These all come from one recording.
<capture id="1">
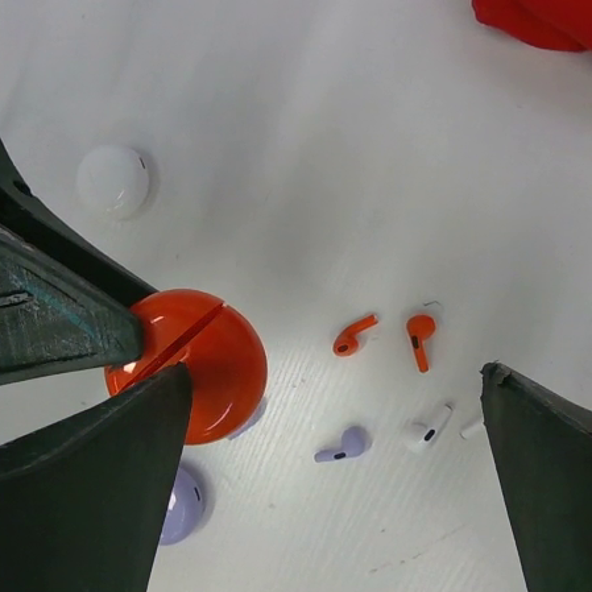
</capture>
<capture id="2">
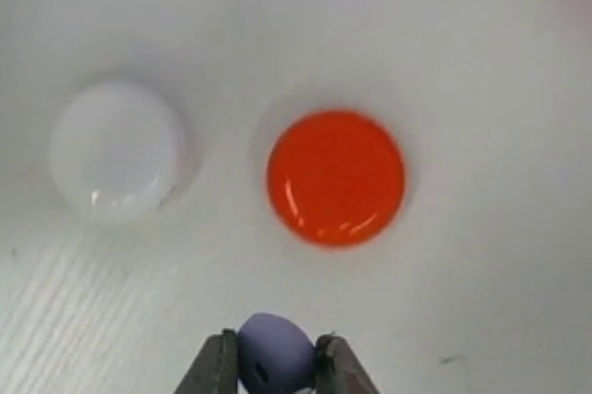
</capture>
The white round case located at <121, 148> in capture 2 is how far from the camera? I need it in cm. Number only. 27.6
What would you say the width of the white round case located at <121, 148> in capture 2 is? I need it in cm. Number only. 5.0
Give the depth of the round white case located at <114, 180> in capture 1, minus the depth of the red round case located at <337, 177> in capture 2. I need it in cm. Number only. 5.6
